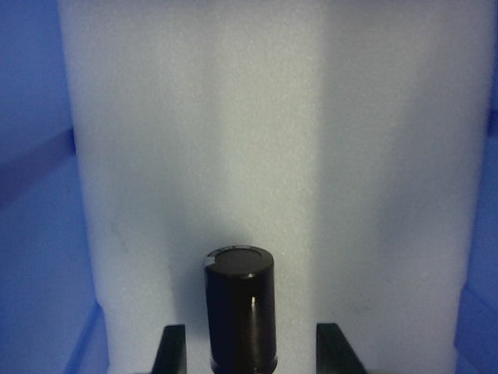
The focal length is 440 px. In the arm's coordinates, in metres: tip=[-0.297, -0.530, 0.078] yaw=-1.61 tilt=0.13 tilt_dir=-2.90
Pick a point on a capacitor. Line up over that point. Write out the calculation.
Capacitor: pixel (239, 271)
Spot straight below the gripper: (243, 310)
Offset right in the picture ~ -0.002 m
Offset up in the picture ~ 0.017 m
Picture right, in the arm's axes = (cos(yaw), sin(yaw)) = (cos(-1.61), sin(-1.61)) = (-0.039, -0.999)
Picture up, in the arm's axes = (-sin(yaw), cos(yaw)) = (0.999, -0.039)
Move = offset right * picture right + offset up * picture up = -0.002 * (-0.039, -0.999) + 0.017 * (0.999, -0.039) = (0.017, 0.001) m
Target = tip + move = (-0.297, -0.530) + (0.017, 0.001) = (-0.280, -0.529) m
Length of the move = sqrt(0.017**2 + 0.001**2) = 0.017 m
Lined up to begin with (within 0.02 m)? 0.017 < 0.02, so yes
